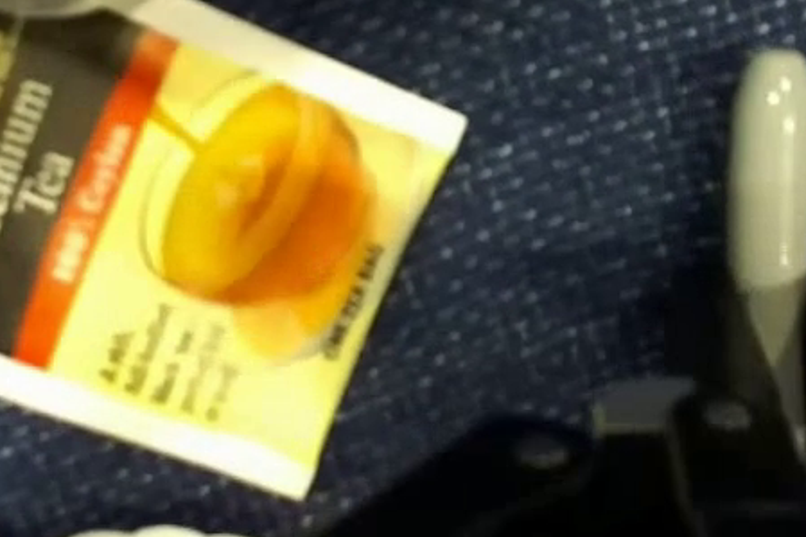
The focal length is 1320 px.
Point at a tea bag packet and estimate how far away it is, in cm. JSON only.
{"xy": [157, 184], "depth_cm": 16.5}
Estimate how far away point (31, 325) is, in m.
0.17
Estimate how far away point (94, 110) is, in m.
0.16
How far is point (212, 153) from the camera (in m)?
0.17
